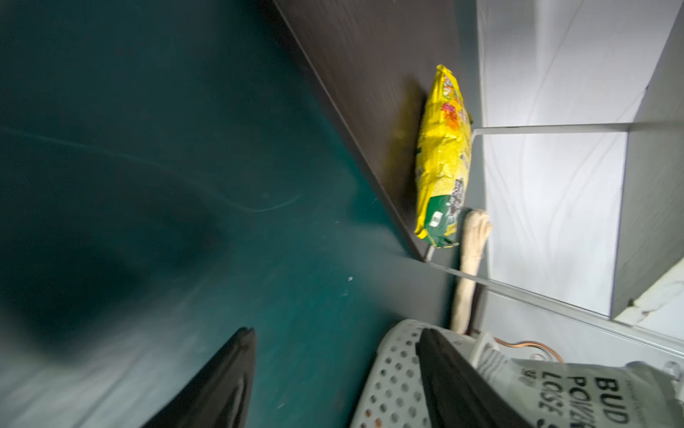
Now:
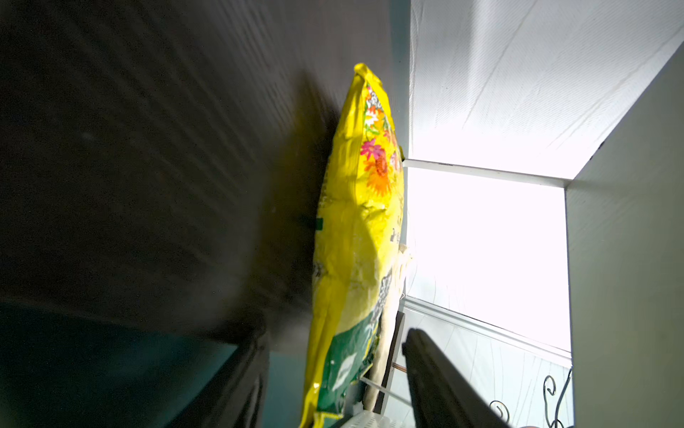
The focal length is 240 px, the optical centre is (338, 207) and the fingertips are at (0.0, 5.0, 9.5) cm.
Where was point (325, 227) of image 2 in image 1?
[422, 150]
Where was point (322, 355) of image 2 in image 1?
[425, 205]
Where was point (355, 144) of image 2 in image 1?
[437, 106]
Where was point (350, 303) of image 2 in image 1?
[438, 184]
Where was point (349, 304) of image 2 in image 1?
[437, 184]
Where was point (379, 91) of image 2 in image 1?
[450, 77]
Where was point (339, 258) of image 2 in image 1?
[433, 161]
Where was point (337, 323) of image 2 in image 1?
[431, 191]
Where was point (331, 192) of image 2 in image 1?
[425, 133]
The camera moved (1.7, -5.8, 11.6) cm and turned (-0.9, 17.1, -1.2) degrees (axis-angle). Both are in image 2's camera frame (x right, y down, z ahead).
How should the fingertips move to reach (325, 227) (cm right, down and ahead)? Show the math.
In image 1: (422, 150)
Lens distortion: small, but non-square pixels can throw off triangulation
Depth: about 10.1 cm
Right of the camera = (x - centre x) * depth / focal length = (325 - 338) * 10.1 / 240 = -0.5 cm
Down from the camera = (y - centre y) * depth / focal length = (227 - 207) * 10.1 / 240 = 0.8 cm
Offset = (right, down, depth) - fingertips = (-0.5, 0.8, 10.1) - (0.0, 5.0, 9.5) = (-0.5, -4.2, 0.6) cm
Would closing now pinch that exact spot? no
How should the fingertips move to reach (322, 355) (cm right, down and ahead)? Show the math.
In image 1: (425, 205)
Lens distortion: small
With the camera's turn undone = (425, 205) rotated by (0.9, -17.1, 1.2) degrees = (350, 202)
Disparity in y = 202 - 355 = -153 px
Pixels from centre = 202 - 207 = -5 px
Depth = (focal length * move down - pixels from centre * move ahead) / disparity = (240 * (-5.8) - (-5) * 11.6) / (-153) = (-1392 - (-58)) / (-153) = -1334 / (-153) = 8.7 cm
Right of the camera: about -0.6 cm
Down from the camera: about 5.0 cm
Offset = (right, down, depth) - fingertips = (-0.6, 5.0, 8.7) - (0.0, 5.0, 9.5) = (-0.6, 0.0, -0.8) cm
Would closing now pinch that exact spot? yes
